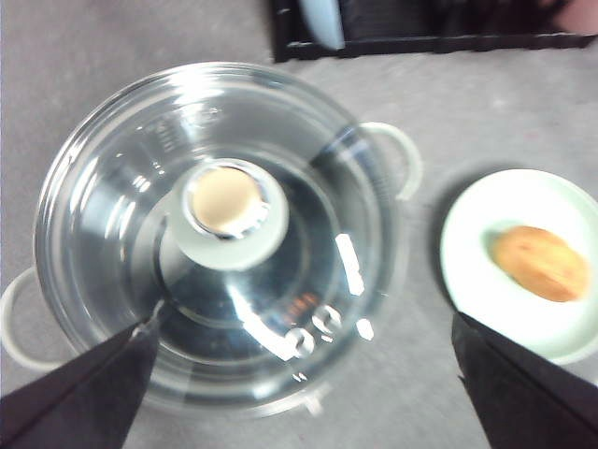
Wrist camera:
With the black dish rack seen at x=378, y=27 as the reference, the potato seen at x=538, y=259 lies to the right in the picture.
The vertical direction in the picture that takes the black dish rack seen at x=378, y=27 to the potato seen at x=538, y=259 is down.
